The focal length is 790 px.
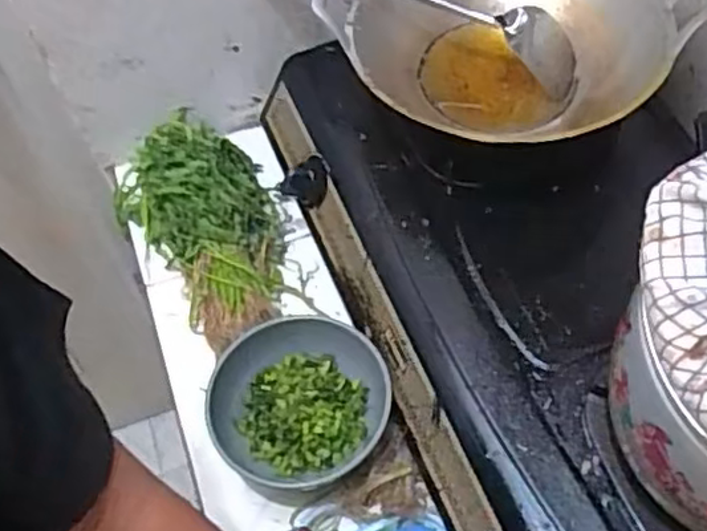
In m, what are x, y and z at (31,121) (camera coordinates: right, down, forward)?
(-0.359, -0.161, 0.933)

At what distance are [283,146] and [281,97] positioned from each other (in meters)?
0.051

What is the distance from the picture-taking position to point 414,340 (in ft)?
2.214

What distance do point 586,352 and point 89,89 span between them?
0.554 meters

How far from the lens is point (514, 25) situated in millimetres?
720

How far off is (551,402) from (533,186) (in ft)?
0.710

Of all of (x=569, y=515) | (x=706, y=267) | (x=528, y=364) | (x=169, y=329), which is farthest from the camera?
(x=169, y=329)

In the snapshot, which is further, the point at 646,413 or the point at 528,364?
the point at 528,364

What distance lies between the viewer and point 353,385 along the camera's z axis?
2.401 ft

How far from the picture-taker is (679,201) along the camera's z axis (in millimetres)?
454

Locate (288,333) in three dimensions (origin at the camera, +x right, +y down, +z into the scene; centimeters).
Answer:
(-6.0, 6.4, 74.6)

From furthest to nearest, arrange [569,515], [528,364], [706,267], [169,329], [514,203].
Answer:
[169,329], [514,203], [528,364], [569,515], [706,267]

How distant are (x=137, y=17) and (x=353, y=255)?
307 mm

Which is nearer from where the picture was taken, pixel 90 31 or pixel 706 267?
pixel 706 267

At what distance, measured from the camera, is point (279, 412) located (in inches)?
28.16

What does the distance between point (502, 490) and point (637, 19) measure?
0.454 metres

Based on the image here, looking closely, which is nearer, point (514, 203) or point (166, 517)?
point (166, 517)

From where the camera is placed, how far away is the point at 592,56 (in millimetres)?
755

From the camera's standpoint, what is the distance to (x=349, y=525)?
2.273 feet

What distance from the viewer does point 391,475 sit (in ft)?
2.295

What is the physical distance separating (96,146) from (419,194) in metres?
0.386

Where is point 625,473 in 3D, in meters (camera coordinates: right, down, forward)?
(0.208, 0.159, 0.581)

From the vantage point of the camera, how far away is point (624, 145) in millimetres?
722
